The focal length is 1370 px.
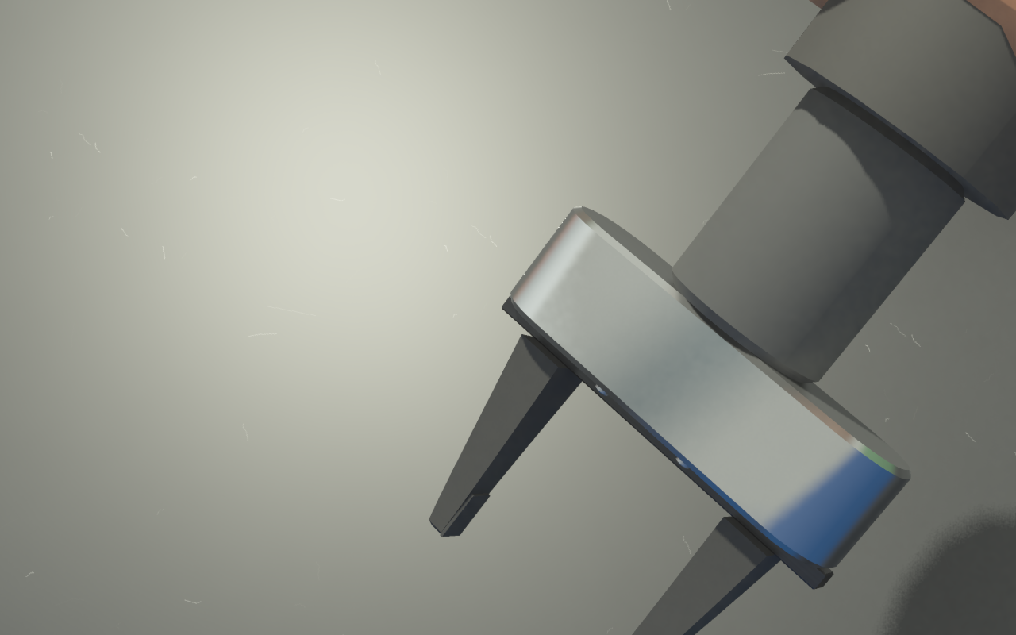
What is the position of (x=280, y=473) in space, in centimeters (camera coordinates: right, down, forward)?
(-10.3, 7.1, 62.2)

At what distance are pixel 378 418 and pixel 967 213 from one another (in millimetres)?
305

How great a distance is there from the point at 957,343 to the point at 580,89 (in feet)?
0.739

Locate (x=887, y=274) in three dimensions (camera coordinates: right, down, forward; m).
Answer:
(0.109, -0.012, 0.393)

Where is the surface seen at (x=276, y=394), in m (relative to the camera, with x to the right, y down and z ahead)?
(-0.107, 0.036, 0.637)

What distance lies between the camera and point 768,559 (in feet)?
1.324

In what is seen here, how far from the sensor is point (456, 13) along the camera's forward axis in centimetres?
72.6

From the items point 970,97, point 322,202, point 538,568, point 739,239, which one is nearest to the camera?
point 970,97

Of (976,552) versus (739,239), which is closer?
(739,239)

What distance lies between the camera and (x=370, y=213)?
2.219 ft

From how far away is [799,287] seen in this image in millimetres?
388

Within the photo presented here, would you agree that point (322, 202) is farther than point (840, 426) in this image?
Yes

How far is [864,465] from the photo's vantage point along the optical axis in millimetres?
380

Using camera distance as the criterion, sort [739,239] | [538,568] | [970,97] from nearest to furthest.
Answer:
[970,97], [739,239], [538,568]

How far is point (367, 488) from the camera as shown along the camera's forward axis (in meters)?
0.619

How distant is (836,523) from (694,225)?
0.307 metres

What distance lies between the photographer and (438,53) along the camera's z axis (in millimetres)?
715

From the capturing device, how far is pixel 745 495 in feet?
1.279

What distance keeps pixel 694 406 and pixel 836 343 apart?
0.045 m

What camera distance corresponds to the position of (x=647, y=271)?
0.412 meters

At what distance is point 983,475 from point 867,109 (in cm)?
29.8

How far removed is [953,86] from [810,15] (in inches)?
14.87

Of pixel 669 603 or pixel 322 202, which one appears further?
pixel 322 202
